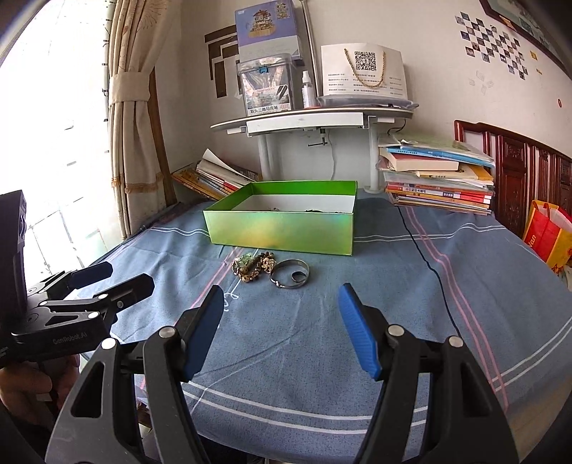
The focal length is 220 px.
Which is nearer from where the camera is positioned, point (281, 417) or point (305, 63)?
point (281, 417)

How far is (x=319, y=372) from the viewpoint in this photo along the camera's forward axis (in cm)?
17.3

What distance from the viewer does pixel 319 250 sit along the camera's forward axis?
355 mm

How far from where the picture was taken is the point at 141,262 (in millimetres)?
393

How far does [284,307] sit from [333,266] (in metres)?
0.107

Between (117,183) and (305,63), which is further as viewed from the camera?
(305,63)

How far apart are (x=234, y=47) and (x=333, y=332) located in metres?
0.881

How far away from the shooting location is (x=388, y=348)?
0.219 feet

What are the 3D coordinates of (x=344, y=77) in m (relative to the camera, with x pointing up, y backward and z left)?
(0.415, -0.467, -0.165)

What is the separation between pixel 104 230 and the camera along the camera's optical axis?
1.700 feet

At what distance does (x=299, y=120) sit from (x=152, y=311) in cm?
42.9

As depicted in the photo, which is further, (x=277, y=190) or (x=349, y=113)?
(x=277, y=190)

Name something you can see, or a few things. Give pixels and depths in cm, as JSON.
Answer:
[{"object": "white desk stand", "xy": [311, 120], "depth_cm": 39.8}]

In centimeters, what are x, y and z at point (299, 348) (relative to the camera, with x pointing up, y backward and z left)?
(-11.9, -20.2, -1.7)

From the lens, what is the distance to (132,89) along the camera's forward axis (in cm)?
39.3

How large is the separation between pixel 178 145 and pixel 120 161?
0.274 meters

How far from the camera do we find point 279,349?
203 millimetres

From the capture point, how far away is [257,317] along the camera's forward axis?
0.249 meters
